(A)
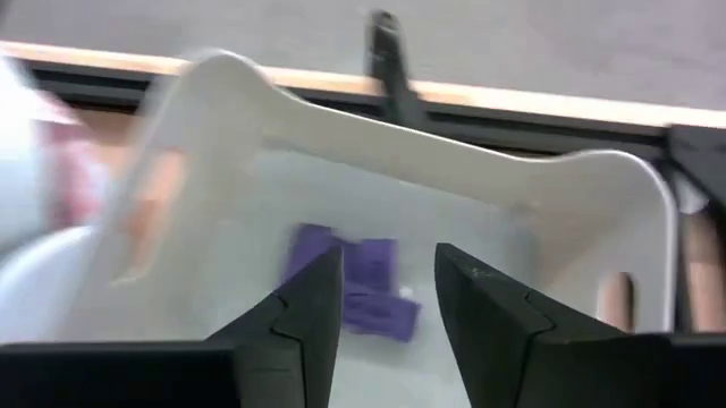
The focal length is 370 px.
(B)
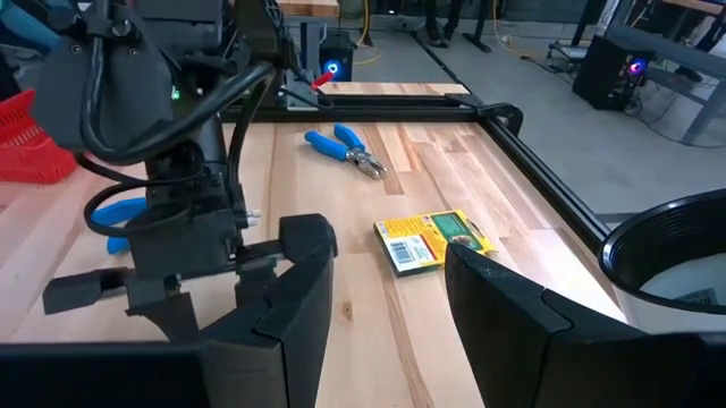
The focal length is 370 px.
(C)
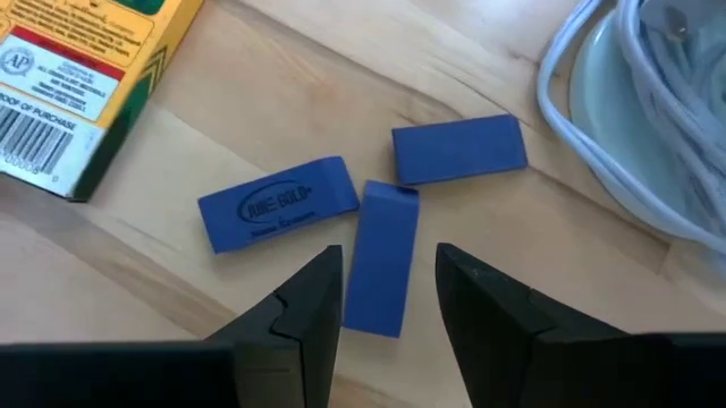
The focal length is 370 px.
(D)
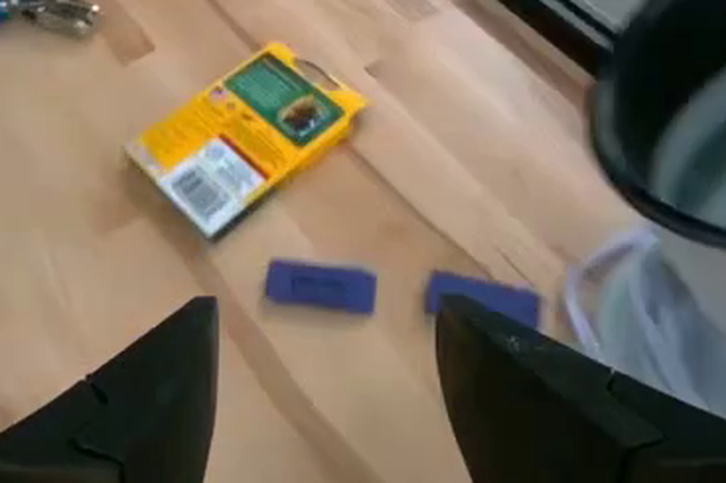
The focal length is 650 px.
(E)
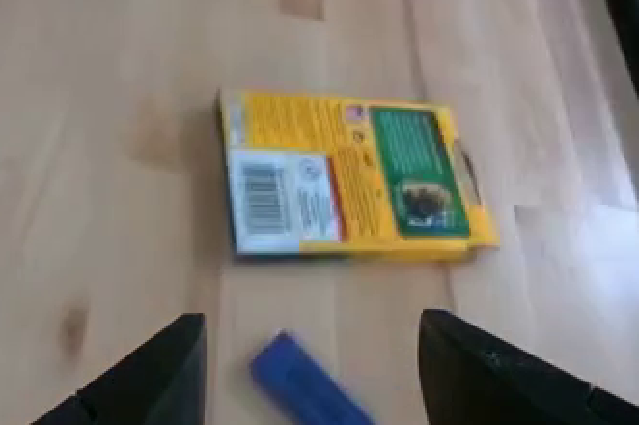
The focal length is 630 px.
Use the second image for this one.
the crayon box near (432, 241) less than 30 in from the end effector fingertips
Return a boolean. True
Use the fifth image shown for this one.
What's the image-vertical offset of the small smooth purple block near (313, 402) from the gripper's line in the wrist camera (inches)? Down 2.8 in
